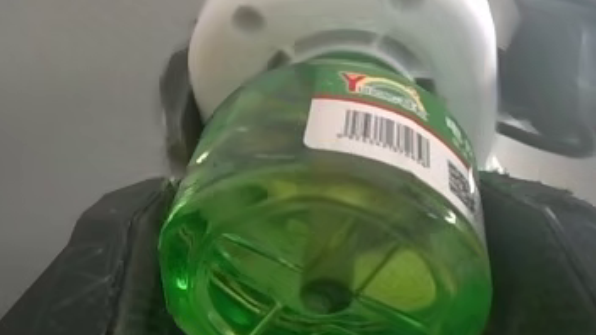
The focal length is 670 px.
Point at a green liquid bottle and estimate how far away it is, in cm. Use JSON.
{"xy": [322, 246], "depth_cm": 8.3}
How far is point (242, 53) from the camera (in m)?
0.117
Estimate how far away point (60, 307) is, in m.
0.068
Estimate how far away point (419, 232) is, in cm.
7.9
